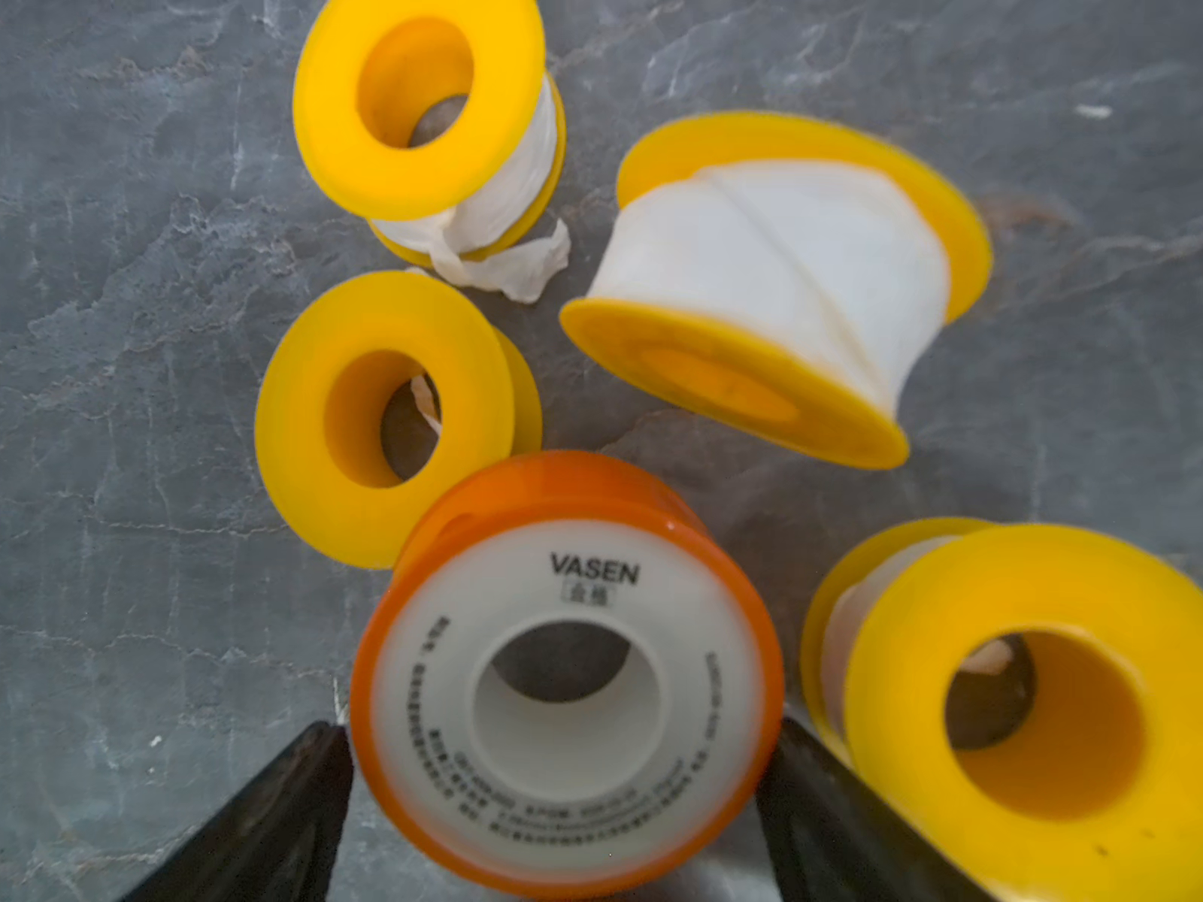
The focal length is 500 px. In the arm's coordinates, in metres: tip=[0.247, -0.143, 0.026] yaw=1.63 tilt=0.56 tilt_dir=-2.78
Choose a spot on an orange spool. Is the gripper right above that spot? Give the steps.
Orange spool: at (556, 800)
Where the gripper would land: (549, 741)
Error right in the picture ≈ 0.003 m
Error up in the picture ≈ -0.005 m
Picture right, in the arm's axes = (cos(yaw), sin(yaw)) = (cos(1.63), sin(1.63)) = (-0.059, 0.998)
Picture up, in the arm's axes = (-sin(yaw), cos(yaw)) = (-0.998, -0.059)
Move = error right × picture right + error up × picture up = 0.003 × (-0.059, 0.998) + (-0.005) × (-0.998, -0.059) = (0.005, 0.003) m
New position = tip + move = (0.247, -0.143) + (0.005, 0.003) = (0.252, -0.140) m
Length of the move = √(0.005² + 0.003²) = 0.006 m
Lined up (within 0.02 m)? 0.006 < 0.02, so yes
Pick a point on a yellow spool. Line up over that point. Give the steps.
Yellow spool: at (391, 327)
Where the gripper would land: (549, 741)
Error right in the picture ≈ -0.033 m
Error up in the picture ≈ 0.076 m
Picture right, in the arm's axes = (cos(yaw), sin(yaw)) = (cos(1.63), sin(1.63)) = (-0.059, 0.998)
Picture up, in the arm's axes = (-sin(yaw), cos(yaw)) = (-0.998, -0.059)
Move = error right × picture right + error up × picture up = -0.033 × (-0.059, 0.998) + 0.076 × (-0.998, -0.059) = (-0.074, -0.037) m
New position = tip + move = (0.247, -0.143) + (-0.074, -0.037) = (0.173, -0.180) m
Length of the move = √((-0.074)² + (-0.037)²) = 0.083 m
Lined up before moving (within 0.02 m)? 0.083 ≥ 0.02, so no
